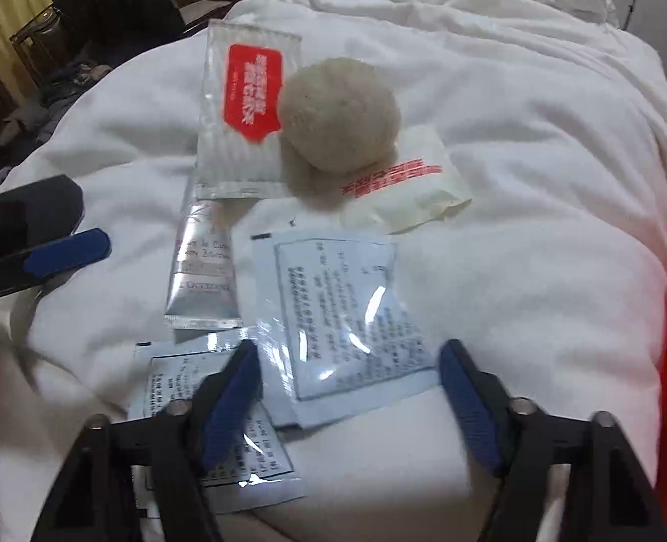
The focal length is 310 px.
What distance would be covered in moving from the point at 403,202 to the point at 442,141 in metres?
0.055

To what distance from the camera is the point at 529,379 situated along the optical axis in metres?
0.089

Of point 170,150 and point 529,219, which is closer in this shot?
point 529,219

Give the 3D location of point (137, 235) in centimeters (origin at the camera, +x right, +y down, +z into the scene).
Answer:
(-11.3, -1.9, 15.2)

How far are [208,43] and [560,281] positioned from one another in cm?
24.4

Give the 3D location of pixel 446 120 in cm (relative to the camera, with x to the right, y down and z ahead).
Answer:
(7.1, -9.6, 16.9)

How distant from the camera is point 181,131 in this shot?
0.565 ft

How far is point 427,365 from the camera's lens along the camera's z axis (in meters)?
0.105

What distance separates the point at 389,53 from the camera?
0.200 meters

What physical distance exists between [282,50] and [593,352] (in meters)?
0.255

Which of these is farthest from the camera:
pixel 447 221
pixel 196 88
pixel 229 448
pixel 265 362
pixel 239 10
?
pixel 239 10

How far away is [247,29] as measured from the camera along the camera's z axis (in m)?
0.166

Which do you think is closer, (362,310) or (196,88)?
(362,310)

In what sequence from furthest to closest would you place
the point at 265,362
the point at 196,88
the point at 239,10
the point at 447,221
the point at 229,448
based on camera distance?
the point at 239,10
the point at 196,88
the point at 447,221
the point at 265,362
the point at 229,448

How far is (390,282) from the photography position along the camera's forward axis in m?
0.129

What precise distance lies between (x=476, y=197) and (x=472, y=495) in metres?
0.131

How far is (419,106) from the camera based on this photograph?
0.586ft

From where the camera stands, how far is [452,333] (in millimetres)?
107

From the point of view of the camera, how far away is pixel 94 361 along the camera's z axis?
0.372 ft

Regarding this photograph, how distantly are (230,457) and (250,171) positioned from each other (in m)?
0.146

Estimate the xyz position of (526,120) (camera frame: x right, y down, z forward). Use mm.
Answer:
(115, -91, 143)

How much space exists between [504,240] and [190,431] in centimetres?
13.8

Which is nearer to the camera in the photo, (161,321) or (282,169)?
(161,321)
